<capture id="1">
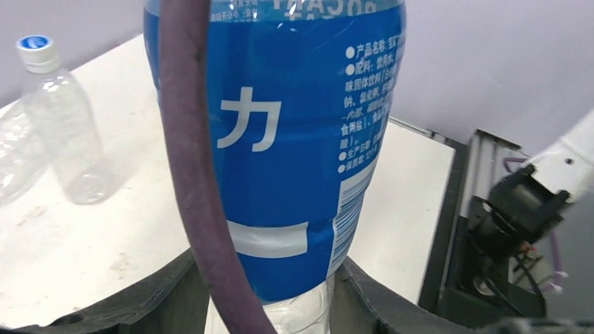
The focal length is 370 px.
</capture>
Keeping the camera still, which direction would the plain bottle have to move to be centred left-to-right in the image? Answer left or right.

right

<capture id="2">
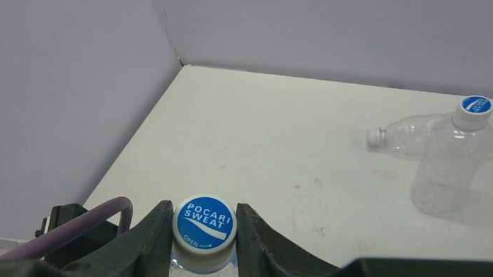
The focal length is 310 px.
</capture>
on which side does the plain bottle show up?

right

